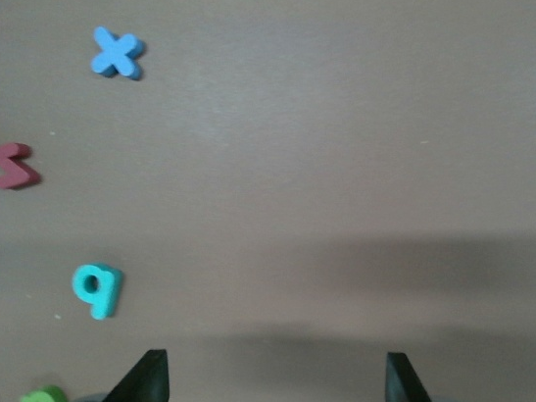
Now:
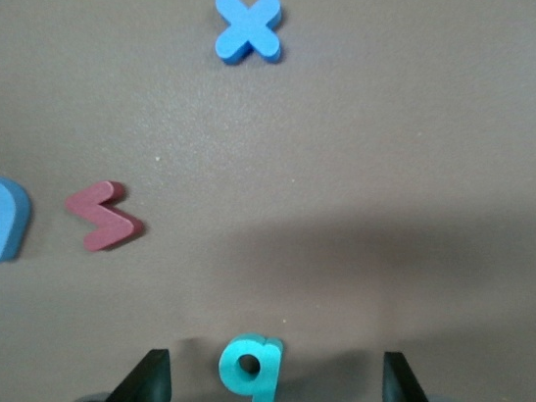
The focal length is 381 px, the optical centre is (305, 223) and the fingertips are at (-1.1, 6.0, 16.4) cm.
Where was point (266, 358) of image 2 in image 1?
[103, 279]
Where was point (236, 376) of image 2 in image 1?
[83, 289]
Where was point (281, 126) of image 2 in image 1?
[135, 124]
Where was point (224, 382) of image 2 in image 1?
[75, 291]
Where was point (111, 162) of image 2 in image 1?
[18, 130]
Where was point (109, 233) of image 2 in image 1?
[12, 179]
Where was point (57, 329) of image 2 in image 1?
out of view
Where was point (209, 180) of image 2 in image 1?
[87, 154]
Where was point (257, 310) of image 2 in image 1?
[108, 247]
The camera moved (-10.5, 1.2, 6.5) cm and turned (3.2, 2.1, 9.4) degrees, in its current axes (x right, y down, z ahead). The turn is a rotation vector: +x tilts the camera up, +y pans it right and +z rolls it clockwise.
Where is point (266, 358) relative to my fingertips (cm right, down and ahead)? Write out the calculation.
Same point in image 1: (103, 279)
Lens distortion: small
With the camera's turn undone = (103, 279) rotated by (-3.2, -2.1, -9.4) degrees = (96, 337)
Parallax in x = 96 − 266 = -170 px
Pixels from centre = 96 − 305 = -209 px
Depth = (focal length × move right − pixels from centre × move ahead) / parallax = (381 × (-10.5) − (-209) × 6.5) / (-170) = (-4000.5 − (-1358.5)) / (-170) = -2642 / (-170) = 15.5 cm
Right of the camera = (x − centre x) × depth / focal length = (266 − 305) × 15.5 / 381 = -1.6 cm
Down from the camera = (y − centre y) × depth / focal length = (358 − 223) × 15.5 / 381 = 5.5 cm
From the fingertips = (right, down, depth) − fingertips = (-1.6, 5.5, 15.5) − (-1.1, 6.0, 16.4) = (-0.5, -0.5, -0.9) cm
If I closed now, would that point be between the fingertips? yes
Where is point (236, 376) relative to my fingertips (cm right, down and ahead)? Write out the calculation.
Same point in image 1: (83, 289)
Lens distortion: small
With the camera's turn undone = (83, 289) rotated by (-3.2, -2.1, -9.4) degrees = (77, 351)
Parallax in x = 77 − 236 = -159 px
Pixels from centre = 77 − 305 = -228 px
Depth = (focal length × move right − pixels from centre × move ahead) / parallax = (381 × (-10.5) − (-228) × 6.5) / (-159) = (-4000.5 − (-1482)) / (-159) = -2518.5 / (-159) = 15.8 cm
Right of the camera = (x − centre x) × depth / focal length = (236 − 305) × 15.8 / 381 = -2.9 cm
Down from the camera = (y − centre y) × depth / focal length = (376 − 223) × 15.8 / 381 = 6.3 cm
From the fingertips = (right, down, depth) − fingertips = (-2.9, 6.3, 15.8) − (-1.1, 6.0, 16.4) = (-1.8, 0.3, -0.6) cm
If I closed now, would that point be between the fingertips? yes
